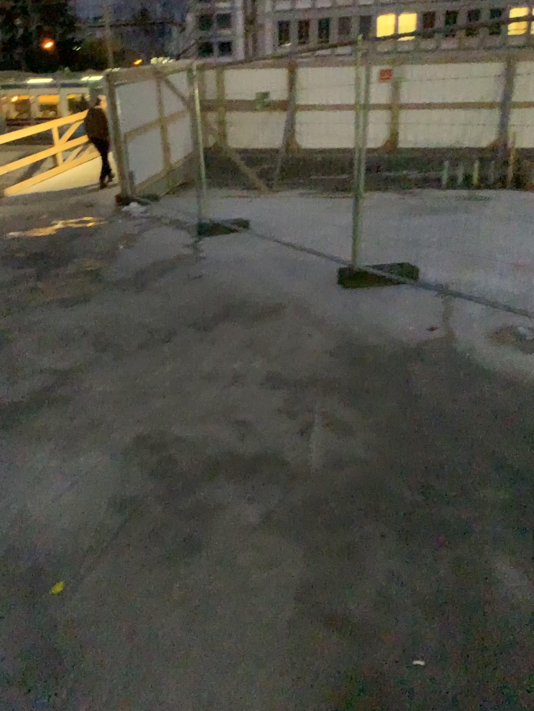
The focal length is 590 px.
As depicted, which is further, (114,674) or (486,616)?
(486,616)

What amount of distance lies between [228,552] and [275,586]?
0.76ft

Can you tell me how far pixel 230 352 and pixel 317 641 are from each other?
2.23m

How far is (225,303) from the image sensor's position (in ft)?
15.4

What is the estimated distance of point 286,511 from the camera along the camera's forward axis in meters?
2.32

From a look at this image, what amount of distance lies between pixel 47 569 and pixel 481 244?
11.5ft

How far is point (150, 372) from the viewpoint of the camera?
353 cm

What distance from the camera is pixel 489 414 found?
9.85 ft

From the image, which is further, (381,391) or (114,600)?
(381,391)

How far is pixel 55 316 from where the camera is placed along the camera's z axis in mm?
4469

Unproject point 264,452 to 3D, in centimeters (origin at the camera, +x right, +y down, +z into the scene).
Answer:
(-1, 48, 270)

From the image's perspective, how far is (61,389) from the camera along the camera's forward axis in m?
3.34

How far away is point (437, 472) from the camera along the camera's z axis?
2.55 metres

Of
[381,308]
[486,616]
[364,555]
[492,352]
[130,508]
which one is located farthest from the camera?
[381,308]

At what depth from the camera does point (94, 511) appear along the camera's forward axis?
7.65ft

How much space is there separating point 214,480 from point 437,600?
102 cm

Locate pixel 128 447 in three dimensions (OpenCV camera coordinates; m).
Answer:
(-0.65, 0.47, 2.76)

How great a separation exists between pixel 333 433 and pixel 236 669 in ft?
4.41

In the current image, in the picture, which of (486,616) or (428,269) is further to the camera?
(428,269)

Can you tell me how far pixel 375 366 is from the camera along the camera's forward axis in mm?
3549

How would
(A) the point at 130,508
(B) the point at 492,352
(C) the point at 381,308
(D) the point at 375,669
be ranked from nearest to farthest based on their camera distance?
(D) the point at 375,669, (A) the point at 130,508, (B) the point at 492,352, (C) the point at 381,308

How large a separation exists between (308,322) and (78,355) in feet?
5.29

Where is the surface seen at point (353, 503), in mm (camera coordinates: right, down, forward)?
(351, 624, 2365)
